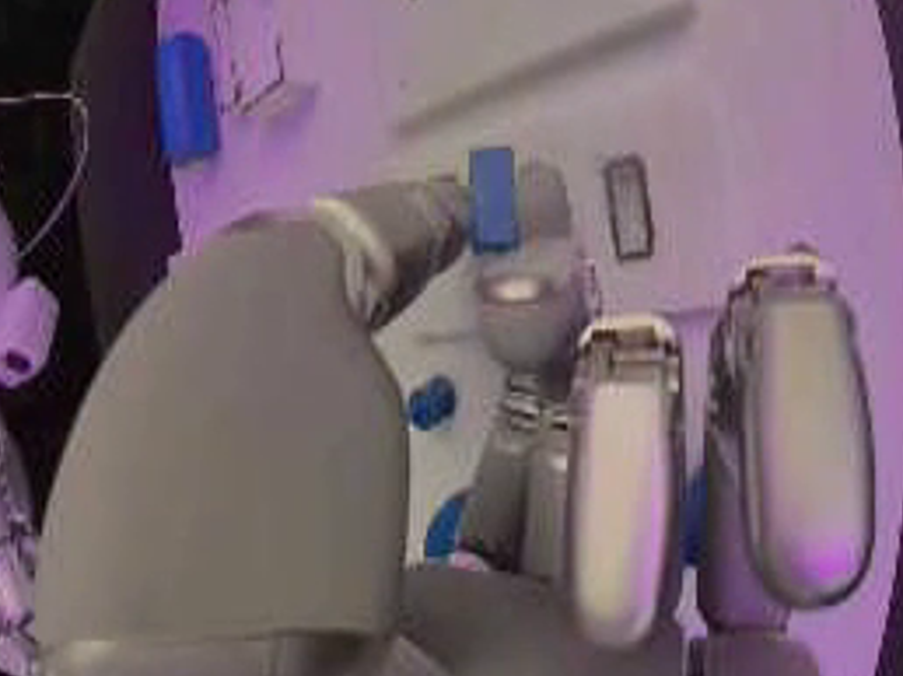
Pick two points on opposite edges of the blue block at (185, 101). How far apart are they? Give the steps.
Real size ≈ 6.2 cm
Opposite edges: (178, 37), (192, 162)
Size in the image = √((192 - 178)² + (162 - 37)²) = 126 px
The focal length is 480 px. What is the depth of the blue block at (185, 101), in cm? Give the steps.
Distance = focal length × real size / size in the image = 480 × 6.2 / 126 = 23.6 cm
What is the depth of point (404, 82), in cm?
17.0
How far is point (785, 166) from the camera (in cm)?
10.3
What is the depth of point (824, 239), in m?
0.10
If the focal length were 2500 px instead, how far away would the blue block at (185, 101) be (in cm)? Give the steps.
Distance = focal length × real size / size in the image = 2500 × 6.2 / 126 = 123.0 cm
